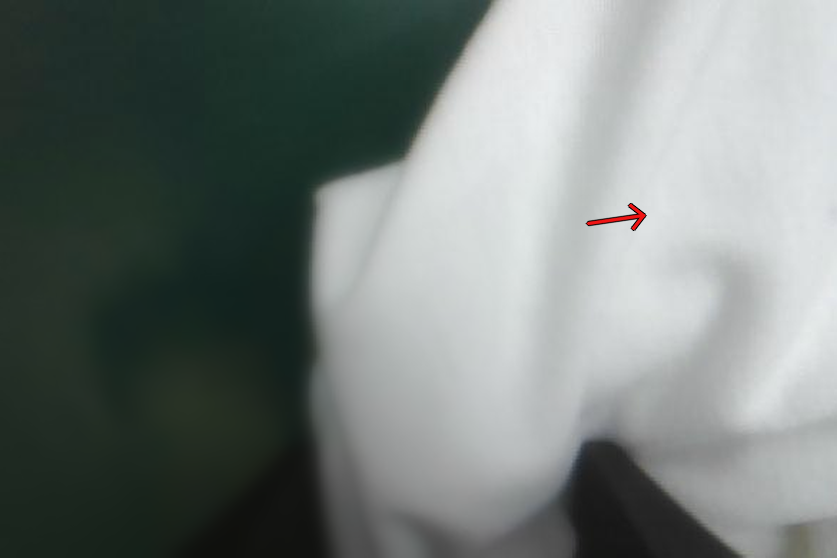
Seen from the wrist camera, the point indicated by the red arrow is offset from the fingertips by 2.7 centimetres to the right.
